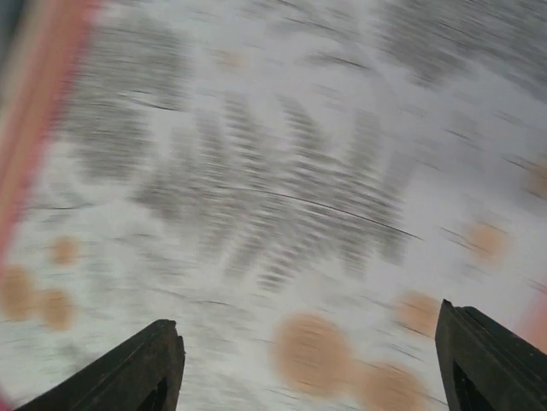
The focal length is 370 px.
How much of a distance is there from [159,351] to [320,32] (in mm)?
163

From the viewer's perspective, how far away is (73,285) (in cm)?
24.7

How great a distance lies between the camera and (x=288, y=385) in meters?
0.186

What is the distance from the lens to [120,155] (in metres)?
0.233

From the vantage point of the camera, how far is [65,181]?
25.1cm

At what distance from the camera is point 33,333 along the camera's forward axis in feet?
0.856

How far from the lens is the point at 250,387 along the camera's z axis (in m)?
0.194

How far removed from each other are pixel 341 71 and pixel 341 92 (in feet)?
0.035

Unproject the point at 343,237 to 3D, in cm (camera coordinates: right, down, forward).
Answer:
(3.4, 1.6, 17.6)

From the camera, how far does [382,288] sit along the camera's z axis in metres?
0.168

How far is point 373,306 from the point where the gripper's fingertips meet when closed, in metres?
0.085

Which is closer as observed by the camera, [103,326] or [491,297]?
[491,297]

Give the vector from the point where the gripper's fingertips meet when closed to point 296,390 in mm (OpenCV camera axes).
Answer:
(2, 59, 89)

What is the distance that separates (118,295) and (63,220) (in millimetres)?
66

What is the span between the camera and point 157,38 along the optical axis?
0.224 meters

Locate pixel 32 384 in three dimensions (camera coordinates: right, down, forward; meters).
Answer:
(-0.164, 0.122, 0.261)

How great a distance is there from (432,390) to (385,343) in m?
0.028

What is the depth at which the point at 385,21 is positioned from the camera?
170 mm

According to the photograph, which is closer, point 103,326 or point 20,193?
point 103,326

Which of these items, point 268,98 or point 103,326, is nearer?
point 268,98

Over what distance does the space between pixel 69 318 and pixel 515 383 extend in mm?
261

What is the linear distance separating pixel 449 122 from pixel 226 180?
0.115 m

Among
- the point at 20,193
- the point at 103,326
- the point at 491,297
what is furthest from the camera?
the point at 20,193

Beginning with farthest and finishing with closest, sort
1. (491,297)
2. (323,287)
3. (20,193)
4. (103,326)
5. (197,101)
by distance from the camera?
1. (20,193)
2. (103,326)
3. (197,101)
4. (323,287)
5. (491,297)

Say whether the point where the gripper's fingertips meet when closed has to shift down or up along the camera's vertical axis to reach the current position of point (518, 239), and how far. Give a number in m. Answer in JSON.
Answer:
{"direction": "up", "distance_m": 0.021}

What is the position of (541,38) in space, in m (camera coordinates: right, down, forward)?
(0.112, -0.069, 0.144)

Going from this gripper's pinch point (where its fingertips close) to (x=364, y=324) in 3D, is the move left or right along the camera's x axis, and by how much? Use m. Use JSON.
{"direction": "right", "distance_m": 0.034}
